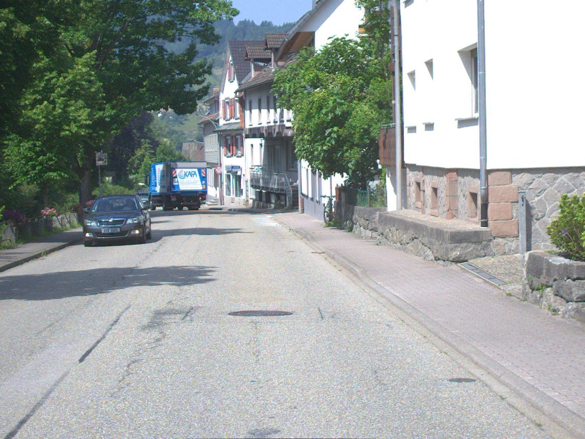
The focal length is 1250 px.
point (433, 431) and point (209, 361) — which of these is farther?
point (209, 361)

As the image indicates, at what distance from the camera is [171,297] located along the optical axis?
18065 mm

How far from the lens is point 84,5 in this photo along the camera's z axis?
3672cm

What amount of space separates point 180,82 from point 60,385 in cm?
5716

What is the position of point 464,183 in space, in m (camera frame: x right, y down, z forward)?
(3.34, -0.69, 24.47)

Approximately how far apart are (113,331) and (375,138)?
2279cm

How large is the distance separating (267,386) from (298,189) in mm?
61169

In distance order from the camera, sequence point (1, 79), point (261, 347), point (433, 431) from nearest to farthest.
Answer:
1. point (433, 431)
2. point (261, 347)
3. point (1, 79)

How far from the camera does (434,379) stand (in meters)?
10.3

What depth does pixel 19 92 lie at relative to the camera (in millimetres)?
35862

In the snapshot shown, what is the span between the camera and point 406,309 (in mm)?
16550

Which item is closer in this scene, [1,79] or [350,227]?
[1,79]

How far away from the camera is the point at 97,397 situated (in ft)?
30.8

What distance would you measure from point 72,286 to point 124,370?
1049cm

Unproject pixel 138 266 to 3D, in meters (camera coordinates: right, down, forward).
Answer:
(-3.16, 0.95, 25.54)

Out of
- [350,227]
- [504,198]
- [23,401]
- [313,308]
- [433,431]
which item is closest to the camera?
[433,431]

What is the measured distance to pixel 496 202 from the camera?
21.4 m

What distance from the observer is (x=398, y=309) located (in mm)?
16577

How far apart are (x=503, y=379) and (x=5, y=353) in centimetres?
488

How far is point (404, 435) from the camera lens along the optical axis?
792cm

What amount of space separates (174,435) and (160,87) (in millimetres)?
58629

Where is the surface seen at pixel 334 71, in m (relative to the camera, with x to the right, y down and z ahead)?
(1.31, -4.61, 39.19)

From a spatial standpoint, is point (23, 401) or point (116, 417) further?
point (23, 401)
